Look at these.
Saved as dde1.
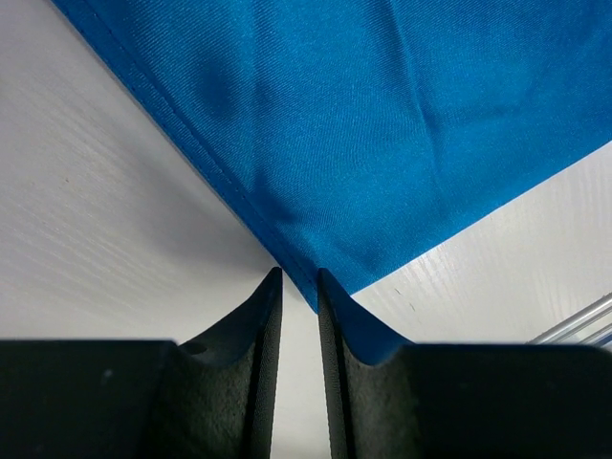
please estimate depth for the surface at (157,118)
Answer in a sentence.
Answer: Measured from the camera, the surface at (157,118) is 10.5 cm away.
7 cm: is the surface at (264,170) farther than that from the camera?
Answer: yes
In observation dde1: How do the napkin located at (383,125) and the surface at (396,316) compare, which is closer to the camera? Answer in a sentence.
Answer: The napkin located at (383,125) and the surface at (396,316) differ in depth, and the closer of them is the napkin located at (383,125).
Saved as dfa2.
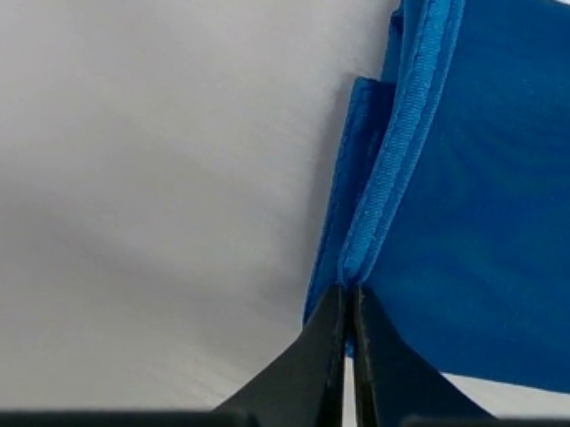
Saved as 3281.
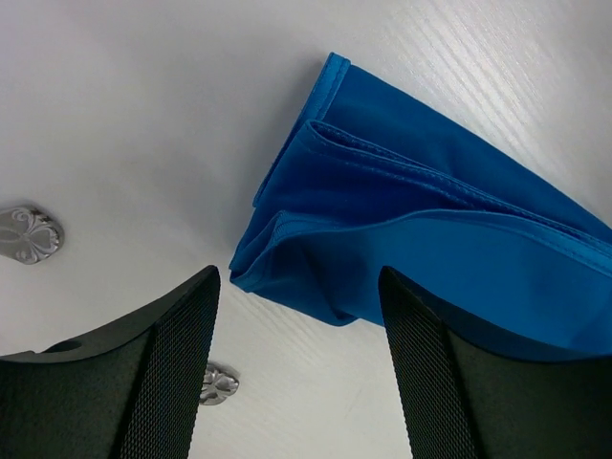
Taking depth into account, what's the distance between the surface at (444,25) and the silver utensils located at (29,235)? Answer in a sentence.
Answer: Between the surface at (444,25) and the silver utensils located at (29,235), the distance is 19.8 cm.
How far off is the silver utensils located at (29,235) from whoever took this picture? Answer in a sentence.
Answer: Looking through the camera, the silver utensils located at (29,235) are about 16.4 cm away.
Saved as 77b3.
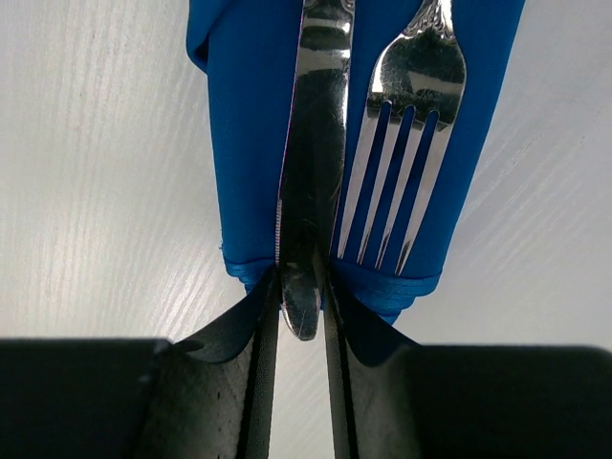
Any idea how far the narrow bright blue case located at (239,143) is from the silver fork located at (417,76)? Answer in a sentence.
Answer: A straight line from the narrow bright blue case located at (239,143) to the silver fork located at (417,76) would be 5.3 cm long.
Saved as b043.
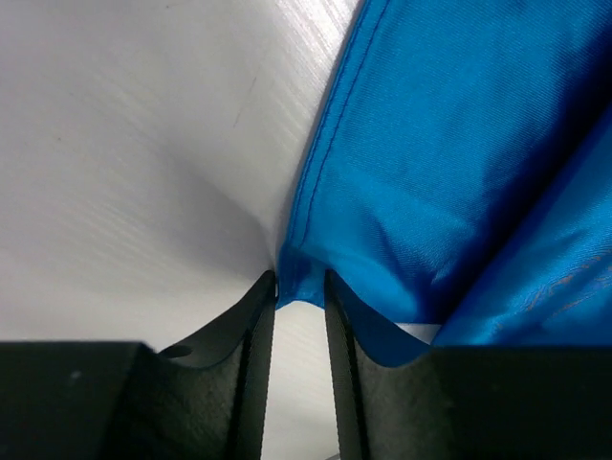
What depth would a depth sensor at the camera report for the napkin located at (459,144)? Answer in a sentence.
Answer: In camera coordinates, the napkin located at (459,144) has a depth of 12.6 cm.
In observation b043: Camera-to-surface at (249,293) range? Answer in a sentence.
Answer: The estimated depth of the surface at (249,293) from the camera is 11.7 cm.
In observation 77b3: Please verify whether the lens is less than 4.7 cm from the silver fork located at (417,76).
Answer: no
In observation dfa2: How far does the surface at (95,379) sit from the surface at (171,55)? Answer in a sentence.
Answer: Measured point to point, the surface at (171,55) and the surface at (95,379) are 8.3 cm apart.
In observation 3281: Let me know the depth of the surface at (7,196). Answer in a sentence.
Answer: The range from the camera to the surface at (7,196) is 16.1 cm.
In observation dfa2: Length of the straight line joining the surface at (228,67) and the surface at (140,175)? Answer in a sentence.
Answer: From the surface at (228,67) to the surface at (140,175) it is 3.3 cm.
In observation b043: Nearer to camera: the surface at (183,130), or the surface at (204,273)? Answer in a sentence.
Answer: Between the surface at (204,273) and the surface at (183,130), the nearer to the camera turns out to be the surface at (183,130).
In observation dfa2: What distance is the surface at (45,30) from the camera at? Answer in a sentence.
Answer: The range from the camera to the surface at (45,30) is 15.4 cm.
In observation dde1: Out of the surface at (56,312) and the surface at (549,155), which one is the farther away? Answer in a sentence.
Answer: Measured from the camera, the farther of the surface at (56,312) and the surface at (549,155) is the surface at (549,155).
